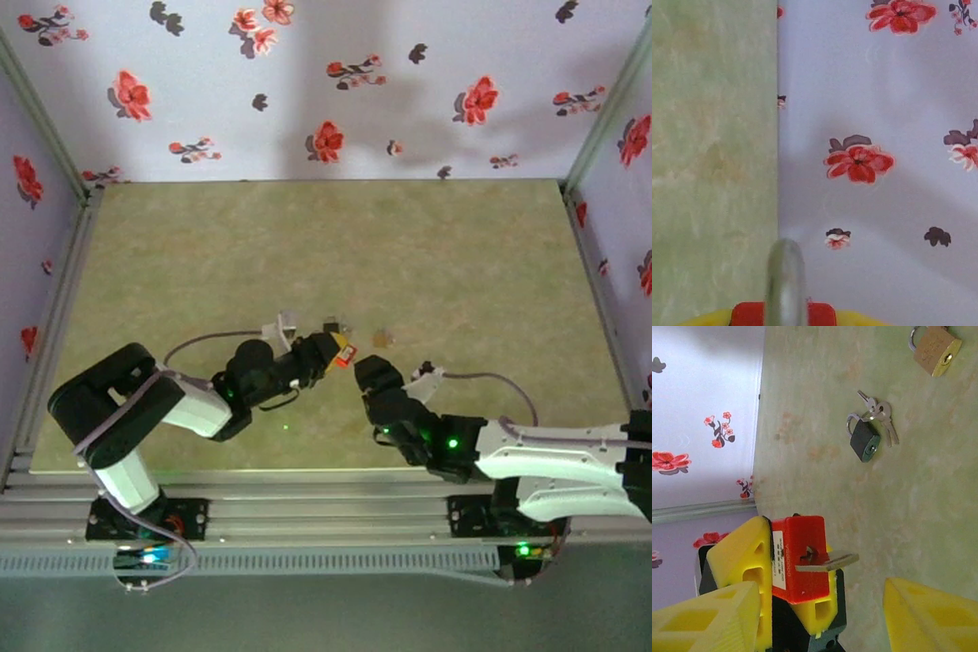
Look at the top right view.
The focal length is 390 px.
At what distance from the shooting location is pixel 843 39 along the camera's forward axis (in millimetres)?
731

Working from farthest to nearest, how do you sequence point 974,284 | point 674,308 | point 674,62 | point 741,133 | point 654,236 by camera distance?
point 974,284, point 741,133, point 674,62, point 674,308, point 654,236

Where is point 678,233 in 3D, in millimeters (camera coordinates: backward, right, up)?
(-283, -103, -53)

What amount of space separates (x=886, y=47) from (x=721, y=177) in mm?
460

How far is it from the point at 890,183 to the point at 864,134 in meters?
0.096

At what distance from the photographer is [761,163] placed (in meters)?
0.541

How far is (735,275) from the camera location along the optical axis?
41.1cm

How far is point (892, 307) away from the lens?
65.1 centimetres

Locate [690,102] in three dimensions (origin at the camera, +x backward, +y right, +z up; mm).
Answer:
(-315, -103, 50)

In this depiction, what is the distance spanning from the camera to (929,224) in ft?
2.189

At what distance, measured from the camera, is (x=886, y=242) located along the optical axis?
66.9cm

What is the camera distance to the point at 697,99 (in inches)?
12.97

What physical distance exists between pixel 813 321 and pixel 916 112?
2.160ft

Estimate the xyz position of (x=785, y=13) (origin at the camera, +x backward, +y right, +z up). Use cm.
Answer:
(-75.2, -5.8, 28.3)

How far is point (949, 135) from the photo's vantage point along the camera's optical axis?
0.687 m

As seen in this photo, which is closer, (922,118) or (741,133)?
(741,133)

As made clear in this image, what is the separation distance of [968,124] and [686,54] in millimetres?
522

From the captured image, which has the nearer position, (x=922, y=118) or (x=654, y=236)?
(x=654, y=236)

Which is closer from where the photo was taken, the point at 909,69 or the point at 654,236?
the point at 654,236

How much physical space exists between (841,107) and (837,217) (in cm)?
19.7

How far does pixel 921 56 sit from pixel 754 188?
1.327ft

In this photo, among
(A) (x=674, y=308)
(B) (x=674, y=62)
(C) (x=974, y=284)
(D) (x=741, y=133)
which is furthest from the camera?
(C) (x=974, y=284)

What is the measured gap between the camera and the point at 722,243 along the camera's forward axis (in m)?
0.377
